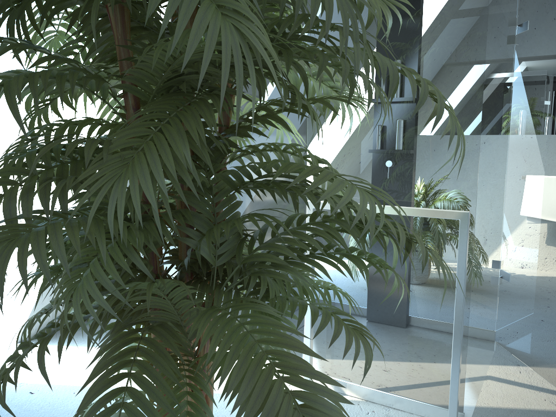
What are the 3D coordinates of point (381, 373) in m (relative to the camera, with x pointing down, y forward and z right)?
(0.69, 2.03, 0.44)

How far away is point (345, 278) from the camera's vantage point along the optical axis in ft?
6.80

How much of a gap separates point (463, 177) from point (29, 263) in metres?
2.13

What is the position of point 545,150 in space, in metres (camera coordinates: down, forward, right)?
(-0.27, 2.29, 1.27)

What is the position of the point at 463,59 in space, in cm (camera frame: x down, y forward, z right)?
(-54, 175, 67)

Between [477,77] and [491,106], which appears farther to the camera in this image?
[491,106]

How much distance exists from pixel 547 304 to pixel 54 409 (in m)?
2.24

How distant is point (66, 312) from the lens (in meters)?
0.71

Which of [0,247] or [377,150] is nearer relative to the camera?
[0,247]

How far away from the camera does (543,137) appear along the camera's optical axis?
2.30m

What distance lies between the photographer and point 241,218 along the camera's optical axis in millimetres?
798

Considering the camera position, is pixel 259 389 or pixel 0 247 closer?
pixel 259 389

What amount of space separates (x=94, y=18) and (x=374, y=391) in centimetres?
184

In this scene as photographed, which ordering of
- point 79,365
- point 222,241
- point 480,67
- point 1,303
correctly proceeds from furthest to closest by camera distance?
point 79,365 → point 480,67 → point 222,241 → point 1,303

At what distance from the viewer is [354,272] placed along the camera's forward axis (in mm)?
2044

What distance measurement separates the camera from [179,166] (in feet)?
2.36

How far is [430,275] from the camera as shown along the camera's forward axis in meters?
1.88

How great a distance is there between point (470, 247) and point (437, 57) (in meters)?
0.72

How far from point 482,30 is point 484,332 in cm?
176

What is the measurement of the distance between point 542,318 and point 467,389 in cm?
52

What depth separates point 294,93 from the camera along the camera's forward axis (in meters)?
0.86

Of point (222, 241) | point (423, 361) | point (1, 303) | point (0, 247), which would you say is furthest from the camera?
point (423, 361)

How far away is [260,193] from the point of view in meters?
2.25
